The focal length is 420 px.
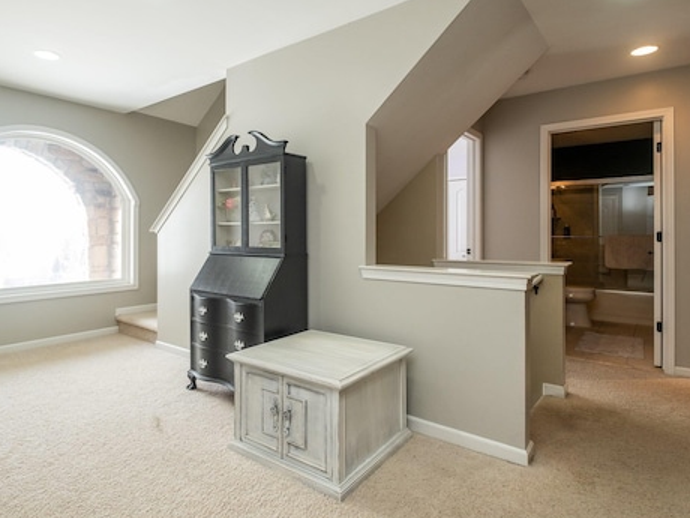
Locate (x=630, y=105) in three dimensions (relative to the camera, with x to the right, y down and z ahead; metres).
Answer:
(2.45, -1.33, 3.78)

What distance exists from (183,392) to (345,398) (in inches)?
62.0

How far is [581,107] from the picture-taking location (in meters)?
4.00

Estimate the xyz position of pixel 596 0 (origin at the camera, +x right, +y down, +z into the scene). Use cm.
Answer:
(150, -156, 258)

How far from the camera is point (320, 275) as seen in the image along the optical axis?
9.55 ft

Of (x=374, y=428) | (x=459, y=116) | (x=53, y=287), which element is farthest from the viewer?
(x=53, y=287)

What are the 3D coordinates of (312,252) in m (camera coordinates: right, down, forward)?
(-0.24, -0.05, 2.94)

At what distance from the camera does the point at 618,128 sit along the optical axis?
4509 millimetres

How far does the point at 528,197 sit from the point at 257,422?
3433 mm

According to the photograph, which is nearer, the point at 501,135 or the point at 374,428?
the point at 374,428

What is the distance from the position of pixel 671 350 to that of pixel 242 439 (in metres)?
3.46

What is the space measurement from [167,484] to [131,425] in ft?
2.33

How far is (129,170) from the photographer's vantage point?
15.4 feet

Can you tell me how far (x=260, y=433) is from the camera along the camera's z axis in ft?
7.18

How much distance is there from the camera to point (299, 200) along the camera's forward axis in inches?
112

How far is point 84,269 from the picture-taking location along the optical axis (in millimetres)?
4509

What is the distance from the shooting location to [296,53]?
9.79ft

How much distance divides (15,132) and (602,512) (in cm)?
513

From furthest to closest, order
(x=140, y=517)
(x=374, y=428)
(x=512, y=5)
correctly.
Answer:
(x=512, y=5), (x=374, y=428), (x=140, y=517)

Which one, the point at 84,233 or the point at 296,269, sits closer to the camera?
the point at 296,269

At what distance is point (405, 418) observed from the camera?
2.48 m

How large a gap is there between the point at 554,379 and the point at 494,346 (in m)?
1.12

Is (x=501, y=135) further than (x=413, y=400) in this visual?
Yes
